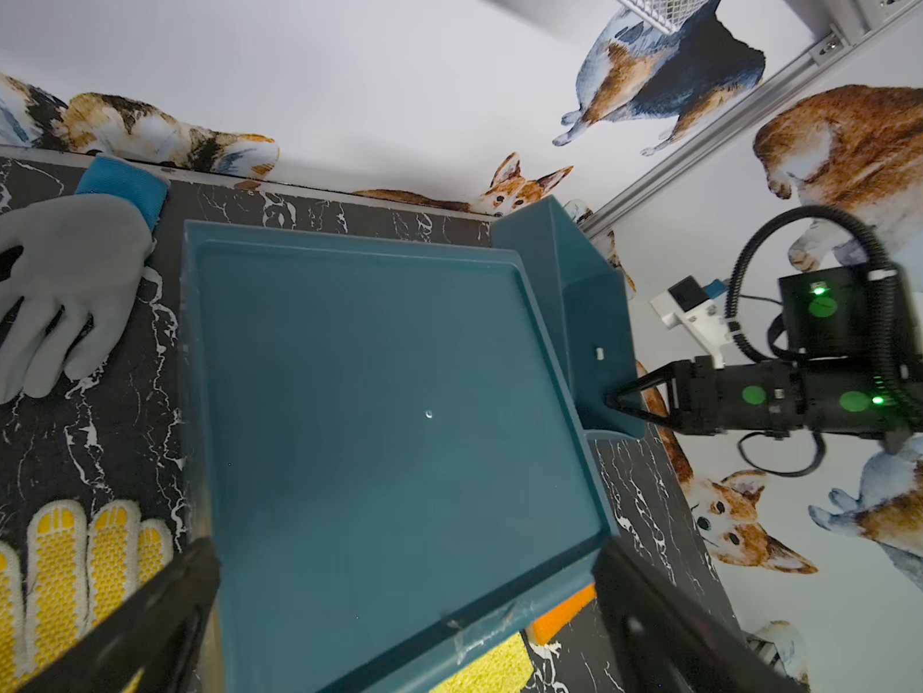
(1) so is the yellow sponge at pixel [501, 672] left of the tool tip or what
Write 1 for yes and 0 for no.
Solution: 0
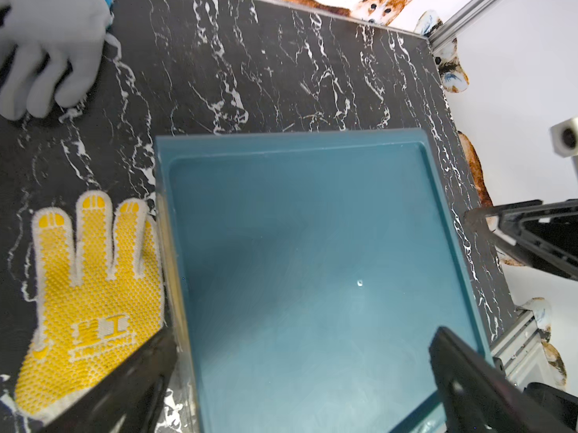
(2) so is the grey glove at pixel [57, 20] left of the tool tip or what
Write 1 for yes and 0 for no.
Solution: 1
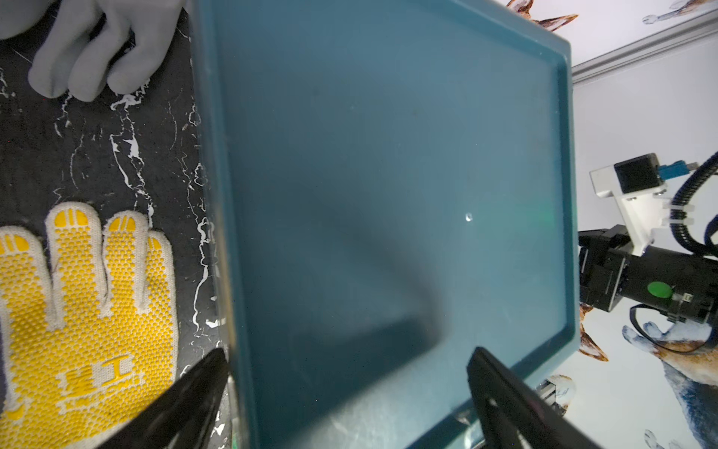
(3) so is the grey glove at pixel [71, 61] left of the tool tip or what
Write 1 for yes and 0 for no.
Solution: 1
